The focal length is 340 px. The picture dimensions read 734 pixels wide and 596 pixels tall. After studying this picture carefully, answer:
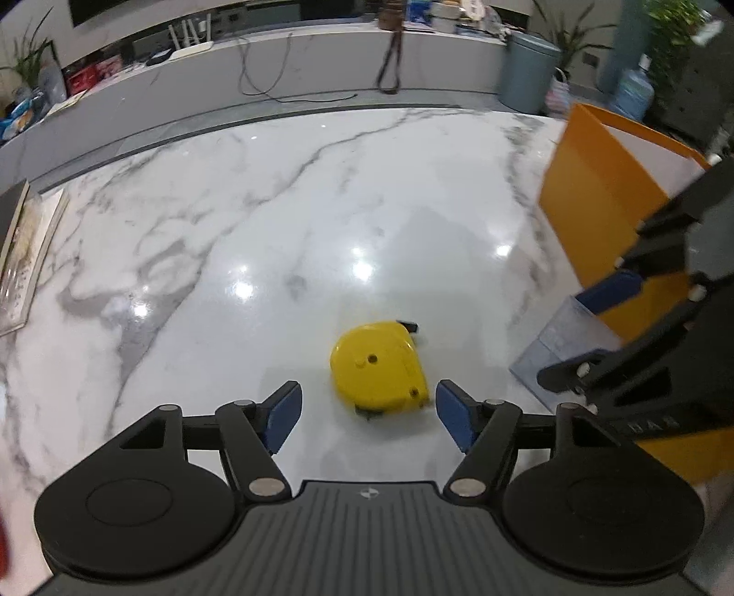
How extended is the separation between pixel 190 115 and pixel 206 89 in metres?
0.153

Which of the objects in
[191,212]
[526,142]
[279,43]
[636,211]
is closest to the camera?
[636,211]

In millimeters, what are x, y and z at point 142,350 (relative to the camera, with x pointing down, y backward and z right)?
(32, -202, -160)

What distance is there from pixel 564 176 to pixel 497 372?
7.44 inches

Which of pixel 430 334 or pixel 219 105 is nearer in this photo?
pixel 430 334

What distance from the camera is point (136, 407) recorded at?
17.9 cm

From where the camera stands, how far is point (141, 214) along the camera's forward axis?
281 millimetres

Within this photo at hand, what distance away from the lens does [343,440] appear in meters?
0.181

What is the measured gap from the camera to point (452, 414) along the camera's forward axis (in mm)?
118

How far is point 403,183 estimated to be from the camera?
309 mm

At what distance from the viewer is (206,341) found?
210 mm

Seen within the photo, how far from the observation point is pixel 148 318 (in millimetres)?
217

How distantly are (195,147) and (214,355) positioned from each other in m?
0.290

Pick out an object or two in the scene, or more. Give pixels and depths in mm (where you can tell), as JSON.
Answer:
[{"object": "yellow tape measure", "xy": [379, 365], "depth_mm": 185}, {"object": "clear plastic case", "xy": [558, 349]}, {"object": "orange box", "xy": [597, 206], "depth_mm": 216}]

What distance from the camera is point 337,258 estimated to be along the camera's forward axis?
0.253m

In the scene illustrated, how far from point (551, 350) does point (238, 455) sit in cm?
15.8

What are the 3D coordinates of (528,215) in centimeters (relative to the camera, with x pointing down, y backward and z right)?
(-8.6, -29.4, 15.2)

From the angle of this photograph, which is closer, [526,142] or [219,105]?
[526,142]
